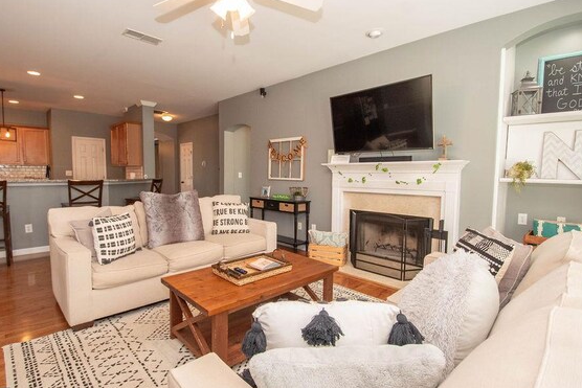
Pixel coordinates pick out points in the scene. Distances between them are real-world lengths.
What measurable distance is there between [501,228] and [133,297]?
11.5 feet

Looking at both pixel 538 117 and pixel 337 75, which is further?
pixel 337 75

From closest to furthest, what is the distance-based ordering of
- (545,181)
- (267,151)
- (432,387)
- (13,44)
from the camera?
(432,387), (545,181), (13,44), (267,151)

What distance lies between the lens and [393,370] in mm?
633

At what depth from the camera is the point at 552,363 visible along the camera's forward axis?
1.57 feet

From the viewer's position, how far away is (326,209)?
422 centimetres

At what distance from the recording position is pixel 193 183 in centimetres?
788

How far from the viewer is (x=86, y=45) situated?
10.3 ft

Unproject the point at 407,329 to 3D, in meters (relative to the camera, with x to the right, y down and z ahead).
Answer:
(0.30, 0.36, 0.80)

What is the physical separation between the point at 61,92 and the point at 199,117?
2981mm

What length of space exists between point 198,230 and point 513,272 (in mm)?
2598

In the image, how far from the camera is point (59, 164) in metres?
6.42

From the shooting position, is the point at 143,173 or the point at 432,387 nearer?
the point at 432,387

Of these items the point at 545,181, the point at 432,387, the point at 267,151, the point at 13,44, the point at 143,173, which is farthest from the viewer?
the point at 143,173

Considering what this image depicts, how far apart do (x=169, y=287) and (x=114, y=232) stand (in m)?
0.85

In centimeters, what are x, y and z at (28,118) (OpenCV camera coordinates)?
(-596, -171, 640)

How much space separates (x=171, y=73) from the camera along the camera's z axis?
4.11m

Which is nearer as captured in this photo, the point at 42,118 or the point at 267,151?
the point at 267,151

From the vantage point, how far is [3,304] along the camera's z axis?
2.53m

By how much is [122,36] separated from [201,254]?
240 cm

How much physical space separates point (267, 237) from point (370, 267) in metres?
1.31

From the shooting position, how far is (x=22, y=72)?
3.98 m

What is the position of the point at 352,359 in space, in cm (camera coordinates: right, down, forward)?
(13, 35, 65)
